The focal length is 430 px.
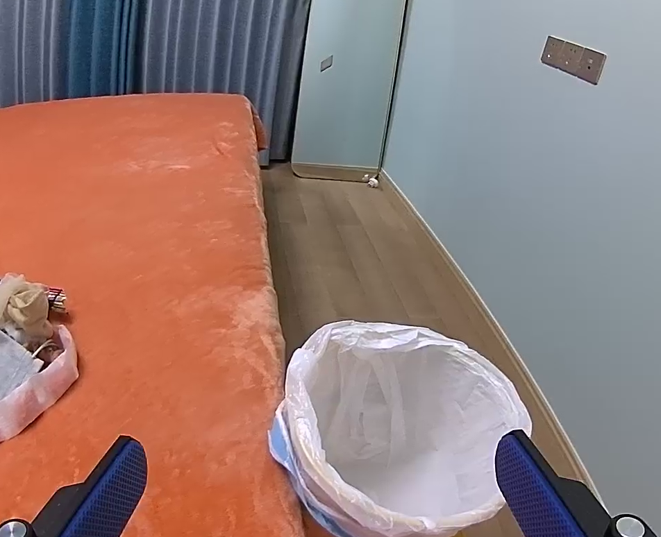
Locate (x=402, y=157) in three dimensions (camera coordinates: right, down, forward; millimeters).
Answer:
(361, -568, 2116)

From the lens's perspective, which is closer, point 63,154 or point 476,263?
point 63,154

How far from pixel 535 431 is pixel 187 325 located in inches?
39.70

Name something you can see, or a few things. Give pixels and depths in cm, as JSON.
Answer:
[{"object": "wooden floor", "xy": [356, 257], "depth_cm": 166.8}, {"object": "bin", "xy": [394, 444], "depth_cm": 56.3}]

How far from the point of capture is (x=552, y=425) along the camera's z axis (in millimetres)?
1018

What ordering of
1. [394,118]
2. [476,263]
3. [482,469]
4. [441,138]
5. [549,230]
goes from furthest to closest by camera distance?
[394,118], [441,138], [476,263], [549,230], [482,469]

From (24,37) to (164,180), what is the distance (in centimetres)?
176.5

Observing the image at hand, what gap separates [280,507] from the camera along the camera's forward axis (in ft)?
1.076

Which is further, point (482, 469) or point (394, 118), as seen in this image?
point (394, 118)

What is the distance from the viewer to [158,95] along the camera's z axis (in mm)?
1508

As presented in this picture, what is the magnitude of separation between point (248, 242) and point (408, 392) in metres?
0.350

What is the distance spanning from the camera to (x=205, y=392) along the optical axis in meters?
0.414

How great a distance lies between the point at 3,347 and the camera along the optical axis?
13.83 inches

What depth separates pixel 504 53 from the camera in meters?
1.282

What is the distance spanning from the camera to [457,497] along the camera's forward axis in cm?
45.1

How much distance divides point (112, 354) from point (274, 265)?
3.567ft

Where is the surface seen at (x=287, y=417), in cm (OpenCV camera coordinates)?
(-4.0, 13.7, 38.1)

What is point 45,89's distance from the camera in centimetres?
175.5
